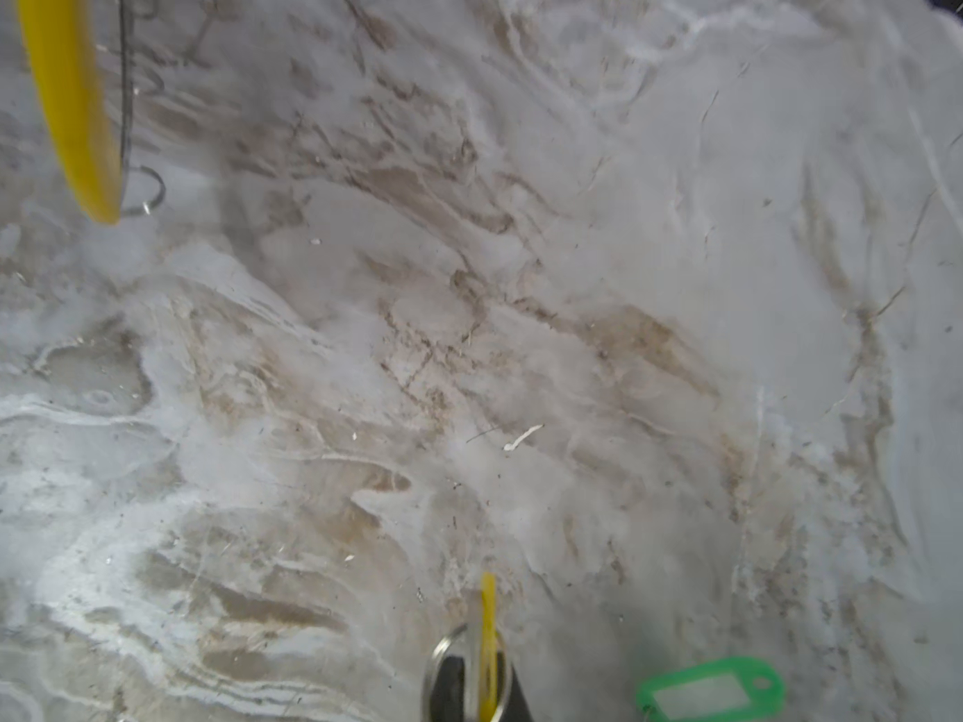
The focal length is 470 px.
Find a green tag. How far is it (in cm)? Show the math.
Position in the image: (733, 689)
Edge pixels: (639, 708), (782, 680)
Size in the image = sqrt((782 - 639)**2 + (708 - 680)**2) = 146 px
Actual size ~ 4.8 cm
Distance = focal length * actual size / size in the image = 470 * 4.8 / 146 = 15.5 cm
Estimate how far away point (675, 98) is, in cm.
24.7
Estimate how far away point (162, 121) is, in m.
0.188
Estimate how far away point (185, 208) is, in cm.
18.1
